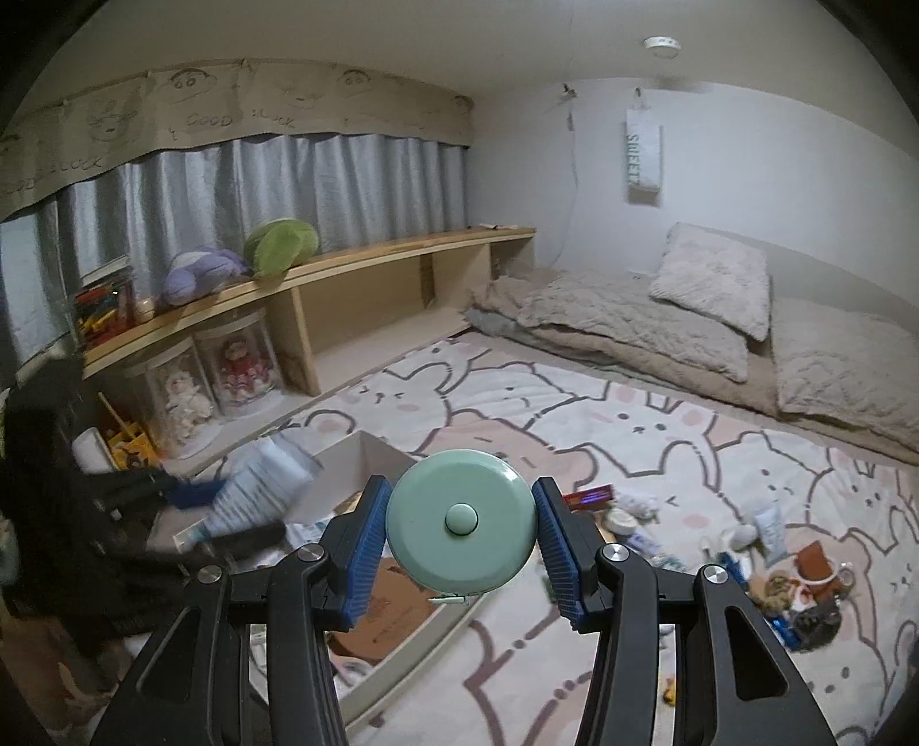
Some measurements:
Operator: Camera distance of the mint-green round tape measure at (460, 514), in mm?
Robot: Approximately 102 mm.
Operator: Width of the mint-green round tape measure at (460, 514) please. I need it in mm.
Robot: Approximately 45 mm.
